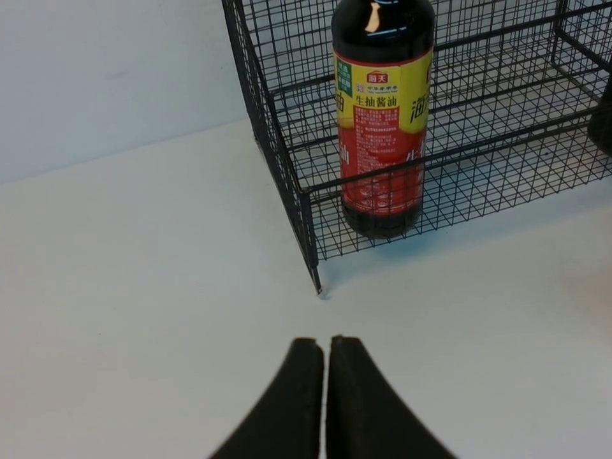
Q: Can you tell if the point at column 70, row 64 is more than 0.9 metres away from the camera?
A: no
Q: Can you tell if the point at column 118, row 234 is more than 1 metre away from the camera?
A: no
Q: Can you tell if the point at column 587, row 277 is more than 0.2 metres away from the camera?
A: yes
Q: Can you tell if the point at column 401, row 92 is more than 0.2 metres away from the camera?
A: yes
